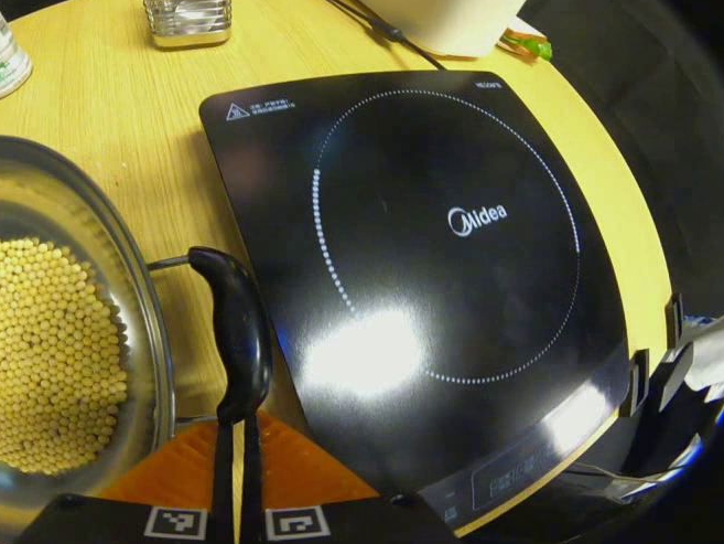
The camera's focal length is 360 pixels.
the point at [89, 150] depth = 18.8 centimetres
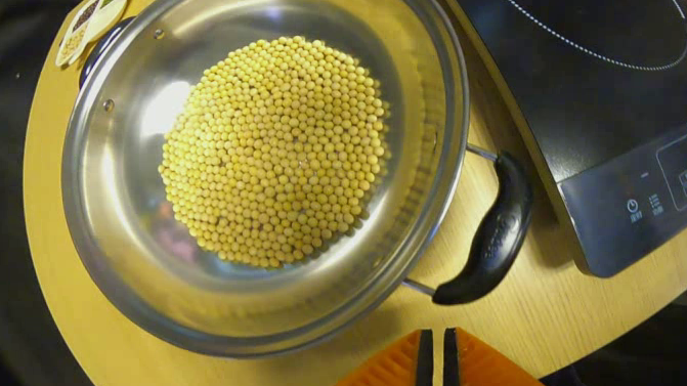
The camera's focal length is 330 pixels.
the point at [538, 105] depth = 15.5 centimetres
